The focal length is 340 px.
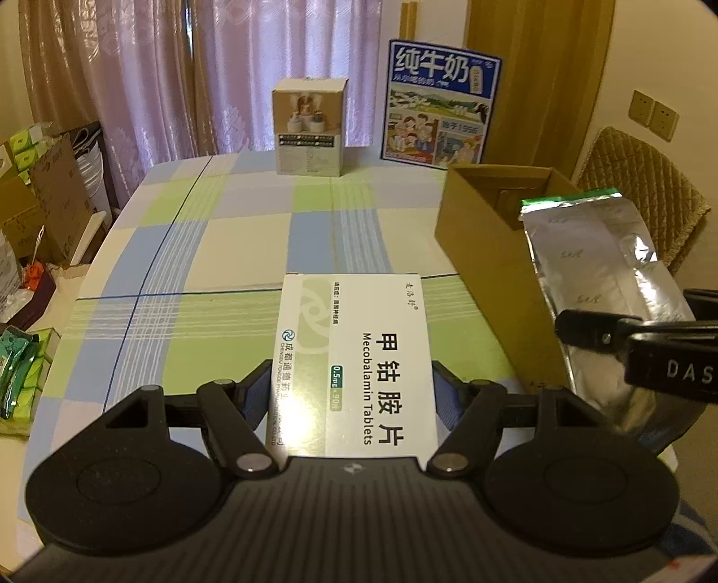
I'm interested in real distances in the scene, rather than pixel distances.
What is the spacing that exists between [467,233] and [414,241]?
0.111m

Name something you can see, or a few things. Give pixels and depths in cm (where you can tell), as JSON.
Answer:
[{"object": "quilted chair", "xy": [641, 192]}, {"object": "blue milk carton", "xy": [440, 103], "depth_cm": 59.8}, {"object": "pouches", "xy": [592, 278], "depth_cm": 15.9}, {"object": "cardboard box", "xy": [488, 250], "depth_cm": 37.8}, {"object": "small carton", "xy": [310, 128], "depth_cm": 57.5}, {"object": "white Mecobalamin tablet box", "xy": [354, 358], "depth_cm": 14.0}]

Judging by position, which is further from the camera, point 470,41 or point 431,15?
point 431,15

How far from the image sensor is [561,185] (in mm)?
463

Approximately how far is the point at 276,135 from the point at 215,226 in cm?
21.6

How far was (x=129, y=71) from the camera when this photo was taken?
39.66 inches

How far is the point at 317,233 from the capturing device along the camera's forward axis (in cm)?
51.8

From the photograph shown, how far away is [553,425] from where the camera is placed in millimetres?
67

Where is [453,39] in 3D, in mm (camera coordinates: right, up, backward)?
(243, 621, -652)

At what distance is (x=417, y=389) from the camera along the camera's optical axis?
0.436 ft

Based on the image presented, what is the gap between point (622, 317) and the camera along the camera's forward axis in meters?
0.122

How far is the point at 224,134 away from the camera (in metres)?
1.361

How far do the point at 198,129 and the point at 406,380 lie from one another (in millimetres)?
1581

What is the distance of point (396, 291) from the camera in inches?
6.36

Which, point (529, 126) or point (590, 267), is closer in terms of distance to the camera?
point (590, 267)

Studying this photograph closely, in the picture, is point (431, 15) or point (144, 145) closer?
point (431, 15)

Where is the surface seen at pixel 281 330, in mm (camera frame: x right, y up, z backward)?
(-34, -20, -147)

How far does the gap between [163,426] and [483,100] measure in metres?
0.714
